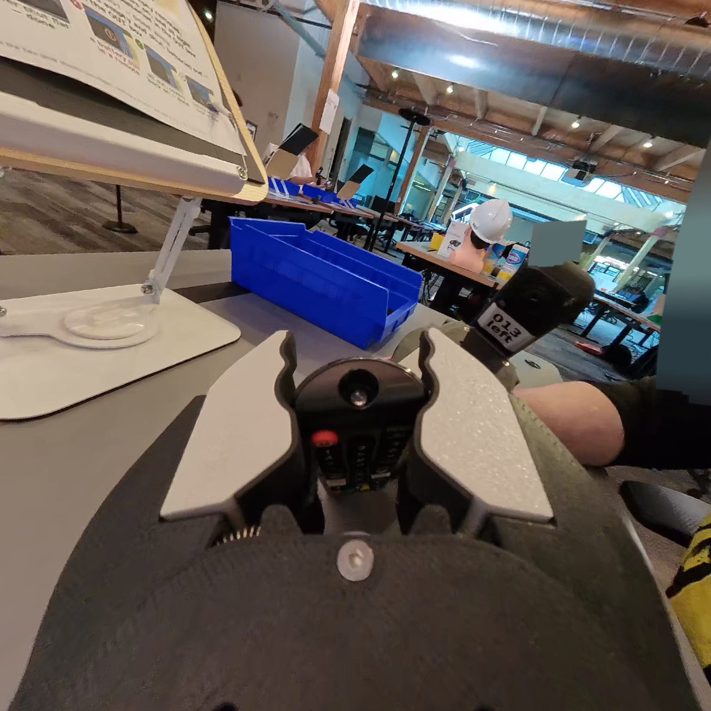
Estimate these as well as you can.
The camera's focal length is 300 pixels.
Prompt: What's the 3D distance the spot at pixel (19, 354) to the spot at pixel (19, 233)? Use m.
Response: 2.760

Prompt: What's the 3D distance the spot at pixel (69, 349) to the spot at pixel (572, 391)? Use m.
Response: 0.526

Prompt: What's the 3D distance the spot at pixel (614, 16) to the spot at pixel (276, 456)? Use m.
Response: 4.312

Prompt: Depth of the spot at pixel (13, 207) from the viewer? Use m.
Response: 2.316

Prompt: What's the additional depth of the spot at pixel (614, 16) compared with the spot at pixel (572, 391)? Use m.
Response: 2.120

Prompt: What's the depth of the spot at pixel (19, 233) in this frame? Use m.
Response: 1.990

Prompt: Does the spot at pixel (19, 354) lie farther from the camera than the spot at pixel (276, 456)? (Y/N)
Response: Y

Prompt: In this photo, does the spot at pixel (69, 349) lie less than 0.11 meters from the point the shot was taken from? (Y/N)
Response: N

